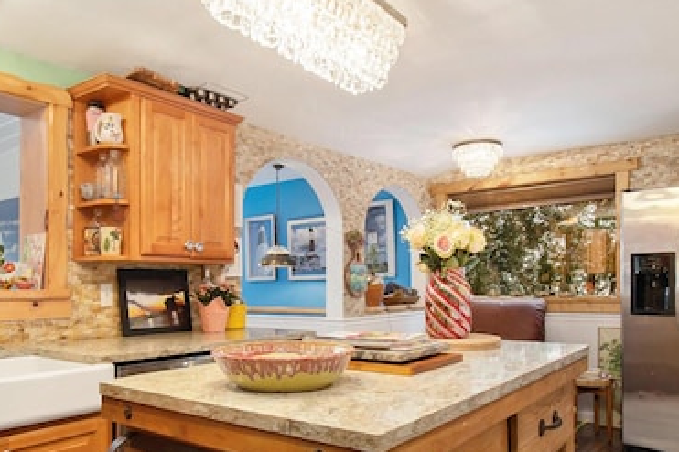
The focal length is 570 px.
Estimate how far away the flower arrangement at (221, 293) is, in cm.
344.4
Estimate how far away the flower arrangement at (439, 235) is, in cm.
216.2
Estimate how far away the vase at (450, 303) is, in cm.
219.7
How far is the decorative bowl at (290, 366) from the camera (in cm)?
124.3
